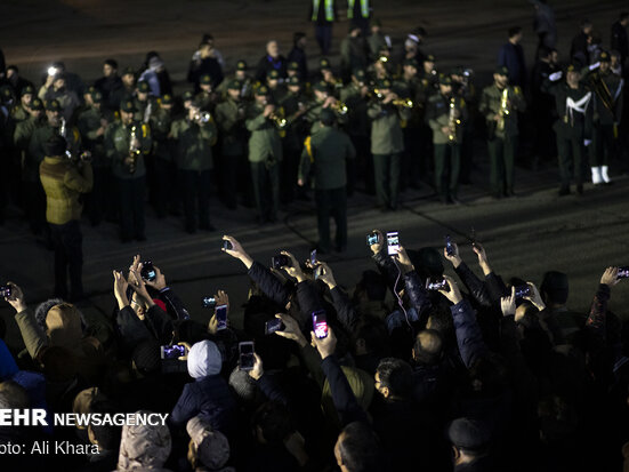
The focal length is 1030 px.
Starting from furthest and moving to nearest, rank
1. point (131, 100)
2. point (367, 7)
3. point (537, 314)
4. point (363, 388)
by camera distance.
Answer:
point (367, 7)
point (131, 100)
point (537, 314)
point (363, 388)

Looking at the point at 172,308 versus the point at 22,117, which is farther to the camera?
the point at 22,117

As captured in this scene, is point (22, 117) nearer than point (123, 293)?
No

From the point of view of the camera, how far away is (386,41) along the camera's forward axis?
799 inches

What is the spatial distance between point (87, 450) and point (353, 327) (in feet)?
7.85

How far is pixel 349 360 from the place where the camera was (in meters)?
7.05

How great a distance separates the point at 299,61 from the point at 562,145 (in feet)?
18.3

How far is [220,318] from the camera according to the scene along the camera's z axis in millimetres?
7734

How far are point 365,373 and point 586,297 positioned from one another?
5.80 m

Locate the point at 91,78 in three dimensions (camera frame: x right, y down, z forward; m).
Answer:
(-4.52, -3.20, 20.94)

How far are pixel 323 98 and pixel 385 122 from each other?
106cm

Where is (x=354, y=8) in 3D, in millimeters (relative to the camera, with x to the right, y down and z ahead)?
(836, -4755, 21615)

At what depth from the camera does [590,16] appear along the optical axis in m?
26.8

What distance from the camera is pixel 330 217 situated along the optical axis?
1516 cm

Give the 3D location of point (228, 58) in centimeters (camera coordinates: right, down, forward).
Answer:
(-188, -388, 2260)

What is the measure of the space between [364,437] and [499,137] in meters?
10.5

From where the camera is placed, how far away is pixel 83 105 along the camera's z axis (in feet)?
48.5

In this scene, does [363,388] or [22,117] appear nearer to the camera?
[363,388]

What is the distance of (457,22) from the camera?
2652 centimetres

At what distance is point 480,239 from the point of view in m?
14.1

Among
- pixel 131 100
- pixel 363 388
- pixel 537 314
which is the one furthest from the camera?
pixel 131 100

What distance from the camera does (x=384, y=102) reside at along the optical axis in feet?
48.7

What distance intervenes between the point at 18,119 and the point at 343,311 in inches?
303
